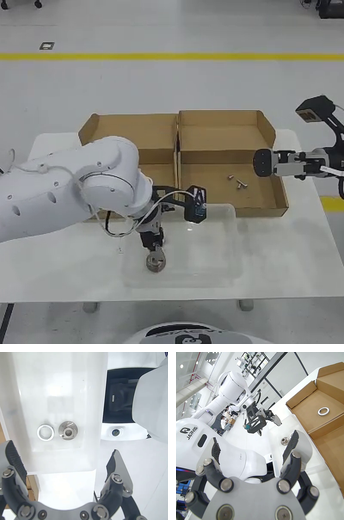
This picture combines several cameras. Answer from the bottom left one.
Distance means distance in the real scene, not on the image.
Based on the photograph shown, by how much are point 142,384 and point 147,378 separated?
0.019m

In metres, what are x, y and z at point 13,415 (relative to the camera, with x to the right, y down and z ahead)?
(-0.159, -0.049, 0.203)

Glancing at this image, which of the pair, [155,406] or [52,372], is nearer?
[52,372]

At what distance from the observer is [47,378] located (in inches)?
9.45

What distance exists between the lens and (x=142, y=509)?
6.283 feet

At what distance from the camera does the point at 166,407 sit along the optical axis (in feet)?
0.791

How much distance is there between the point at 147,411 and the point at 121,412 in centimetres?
47.8

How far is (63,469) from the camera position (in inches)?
9.31

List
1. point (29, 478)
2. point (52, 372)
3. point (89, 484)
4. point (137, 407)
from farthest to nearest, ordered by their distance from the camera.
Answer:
point (89, 484)
point (137, 407)
point (29, 478)
point (52, 372)

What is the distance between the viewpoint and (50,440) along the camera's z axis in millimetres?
295

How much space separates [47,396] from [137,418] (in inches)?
11.31

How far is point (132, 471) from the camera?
56.00 inches

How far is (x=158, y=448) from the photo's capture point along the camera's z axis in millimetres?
1370

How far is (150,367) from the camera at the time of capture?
60.9 centimetres

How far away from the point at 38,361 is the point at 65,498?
1.612ft

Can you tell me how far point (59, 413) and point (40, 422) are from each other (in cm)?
6.0

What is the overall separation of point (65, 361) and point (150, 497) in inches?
91.98

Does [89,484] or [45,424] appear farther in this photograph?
[89,484]

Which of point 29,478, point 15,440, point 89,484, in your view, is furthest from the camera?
point 89,484

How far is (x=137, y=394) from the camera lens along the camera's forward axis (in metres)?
0.338

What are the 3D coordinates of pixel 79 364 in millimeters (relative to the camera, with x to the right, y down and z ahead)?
(-10, -170, 249)

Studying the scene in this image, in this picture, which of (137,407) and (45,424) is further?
(137,407)

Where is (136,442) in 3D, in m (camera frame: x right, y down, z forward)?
(0.586, 0.076, 1.241)
